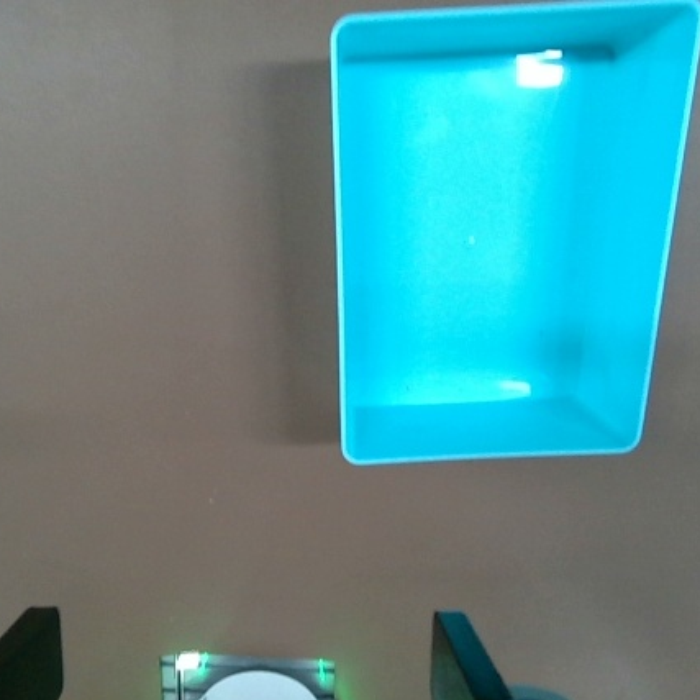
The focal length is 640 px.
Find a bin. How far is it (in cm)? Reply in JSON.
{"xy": [504, 246], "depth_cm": 55.9}
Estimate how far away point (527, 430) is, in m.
0.54
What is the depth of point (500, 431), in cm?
54.6
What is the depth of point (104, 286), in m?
0.57
